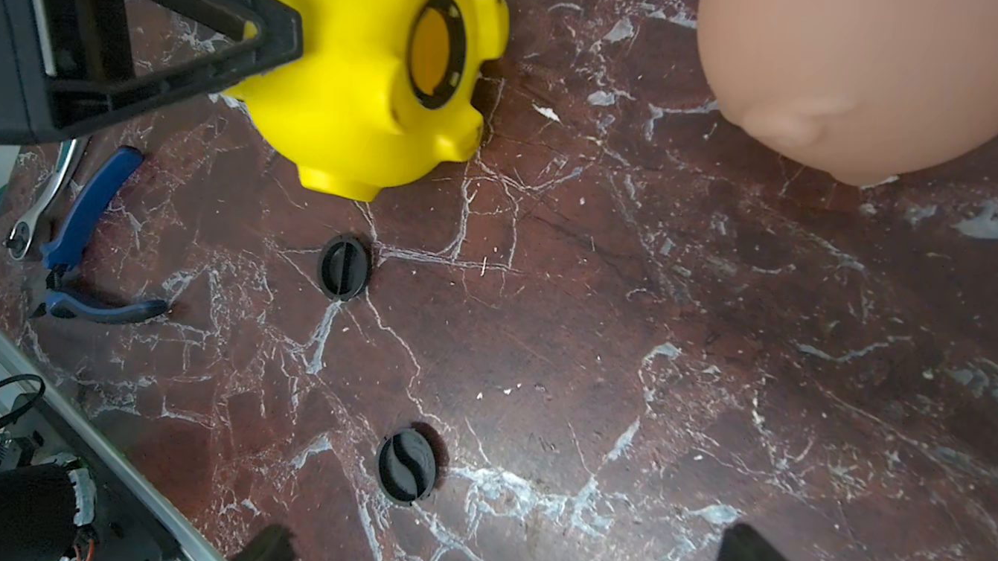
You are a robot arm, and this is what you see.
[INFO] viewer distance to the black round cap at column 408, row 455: 263 mm
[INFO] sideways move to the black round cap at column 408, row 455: 51 mm to the left
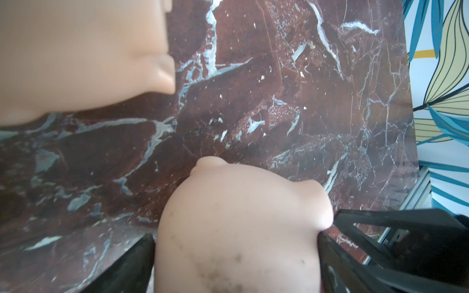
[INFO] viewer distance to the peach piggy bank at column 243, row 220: 75 mm
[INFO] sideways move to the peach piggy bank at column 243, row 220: 4 mm to the right
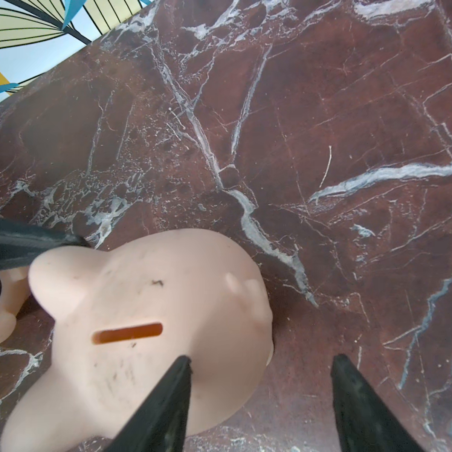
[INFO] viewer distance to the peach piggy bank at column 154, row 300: 104 mm
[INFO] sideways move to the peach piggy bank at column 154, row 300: 44 mm to the left
